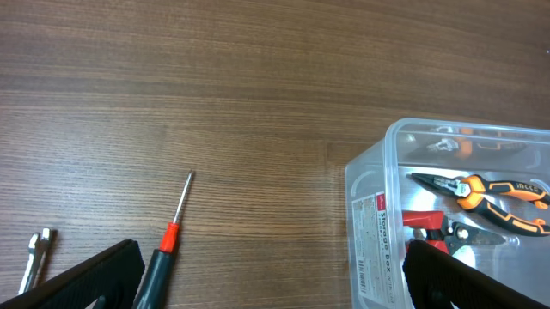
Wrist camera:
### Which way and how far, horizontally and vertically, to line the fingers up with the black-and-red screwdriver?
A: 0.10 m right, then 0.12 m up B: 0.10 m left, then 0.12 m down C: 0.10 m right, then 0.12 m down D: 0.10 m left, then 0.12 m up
B

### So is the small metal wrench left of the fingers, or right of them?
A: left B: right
A

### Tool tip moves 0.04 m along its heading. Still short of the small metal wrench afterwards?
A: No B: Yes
B

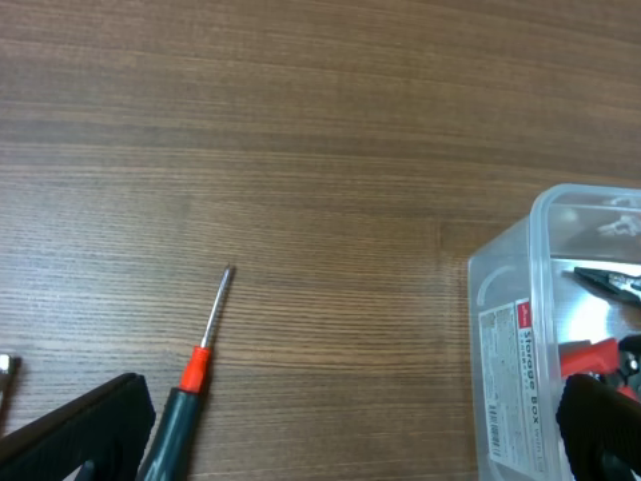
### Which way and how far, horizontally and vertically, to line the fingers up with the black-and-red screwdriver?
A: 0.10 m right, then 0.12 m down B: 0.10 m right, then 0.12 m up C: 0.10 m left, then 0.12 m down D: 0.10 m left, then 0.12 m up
C

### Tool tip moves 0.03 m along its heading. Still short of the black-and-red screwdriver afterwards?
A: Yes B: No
A

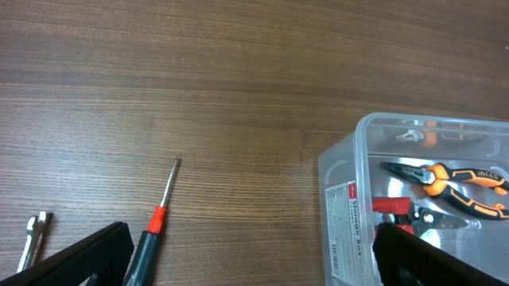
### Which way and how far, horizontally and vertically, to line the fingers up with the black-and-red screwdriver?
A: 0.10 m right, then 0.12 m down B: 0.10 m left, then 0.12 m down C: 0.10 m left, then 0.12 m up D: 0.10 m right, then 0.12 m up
B

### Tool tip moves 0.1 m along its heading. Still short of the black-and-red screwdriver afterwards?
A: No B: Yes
A

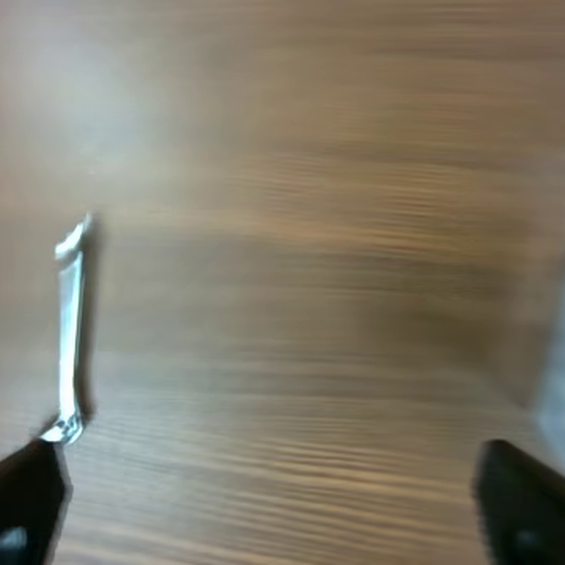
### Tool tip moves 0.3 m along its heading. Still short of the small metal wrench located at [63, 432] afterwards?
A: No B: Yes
A

